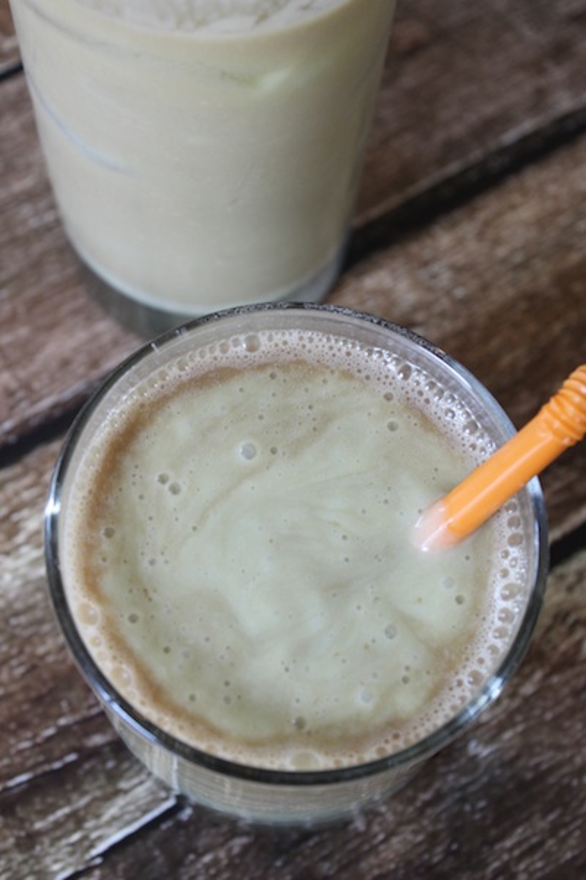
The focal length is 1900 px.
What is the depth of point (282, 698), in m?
0.317
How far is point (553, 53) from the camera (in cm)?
42.9
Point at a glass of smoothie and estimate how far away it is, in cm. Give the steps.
Position in the image: (287, 559)
Edge pixels: (248, 308), (327, 819)
Size in pixels = sqrt((327 - 248)^2 + (819 - 308)^2) = 517 px
Real size: about 8.9 cm
Depth = focal length * real size / size in pixels = 1900 * 8.9 / 517 = 32.7 cm
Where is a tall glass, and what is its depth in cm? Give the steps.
Position in the image: (248, 343)
Edge pixels: (274, 308), (305, 823)
Size in pixels = sqrt((305 - 274)^2 + (823 - 308)^2) = 516 px
Real size: about 8.9 cm
Depth = focal length * real size / size in pixels = 1900 * 8.9 / 516 = 32.8 cm
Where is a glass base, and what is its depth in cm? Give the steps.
Position in the image: (175, 319)
Edge pixels: (104, 307), (333, 283)
Size in pixels = sqrt((333 - 104)^2 + (307 - 283)^2) = 230 px
Real size: about 4.8 cm
Depth = focal length * real size / size in pixels = 1900 * 4.8 / 230 = 39.7 cm
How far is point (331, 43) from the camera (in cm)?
31.8
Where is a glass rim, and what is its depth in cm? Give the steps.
Position in the image: (251, 769)
Edge pixels: (53, 478), (519, 663)
Size in pixels = sqrt((519 - 53)^2 + (663 - 478)^2) = 501 px
Real size: about 8.0 cm
Depth = focal length * real size / size in pixels = 1900 * 8.0 / 501 = 30.3 cm
